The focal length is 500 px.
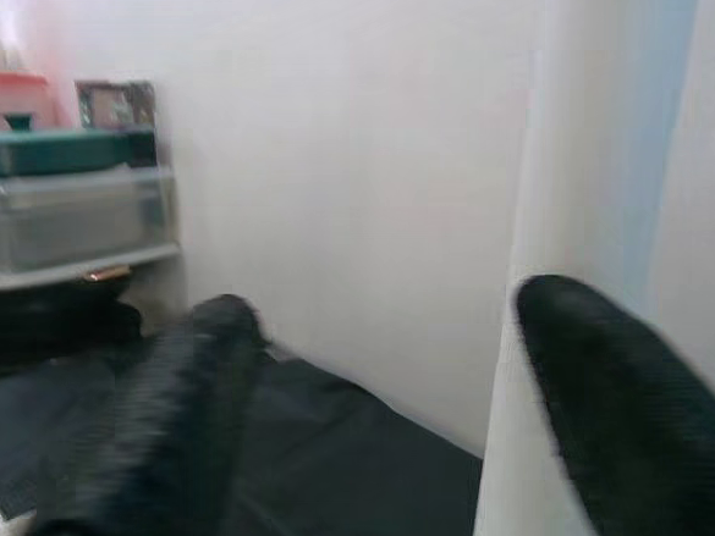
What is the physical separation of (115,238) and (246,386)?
0.88 metres

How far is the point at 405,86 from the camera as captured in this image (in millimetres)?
571

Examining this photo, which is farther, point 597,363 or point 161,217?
point 161,217

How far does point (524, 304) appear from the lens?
3.79 inches

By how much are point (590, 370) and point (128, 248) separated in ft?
3.00

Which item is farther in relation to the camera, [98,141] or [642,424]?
[98,141]

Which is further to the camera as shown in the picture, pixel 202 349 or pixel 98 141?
pixel 98 141

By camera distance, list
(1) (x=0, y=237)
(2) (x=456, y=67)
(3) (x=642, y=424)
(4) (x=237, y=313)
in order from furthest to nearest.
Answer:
(1) (x=0, y=237) > (2) (x=456, y=67) > (4) (x=237, y=313) > (3) (x=642, y=424)

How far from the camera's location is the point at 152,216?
0.90 m

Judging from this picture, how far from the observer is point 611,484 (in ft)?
0.23

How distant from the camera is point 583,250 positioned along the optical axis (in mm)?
103

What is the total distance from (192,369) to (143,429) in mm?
11

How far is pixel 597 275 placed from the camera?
10.3cm

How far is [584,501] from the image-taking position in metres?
0.07

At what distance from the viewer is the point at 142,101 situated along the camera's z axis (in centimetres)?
93.1

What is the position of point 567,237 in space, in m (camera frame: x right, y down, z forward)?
(0.044, -0.006, 0.105)

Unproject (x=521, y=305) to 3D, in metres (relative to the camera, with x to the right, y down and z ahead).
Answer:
(0.032, 0.007, 0.097)

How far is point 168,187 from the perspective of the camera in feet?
3.11

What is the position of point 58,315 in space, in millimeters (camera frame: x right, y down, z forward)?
(-484, 77, 799)

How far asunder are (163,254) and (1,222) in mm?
259

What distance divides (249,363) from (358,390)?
55.2 cm

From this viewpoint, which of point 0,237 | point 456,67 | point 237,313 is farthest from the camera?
point 0,237
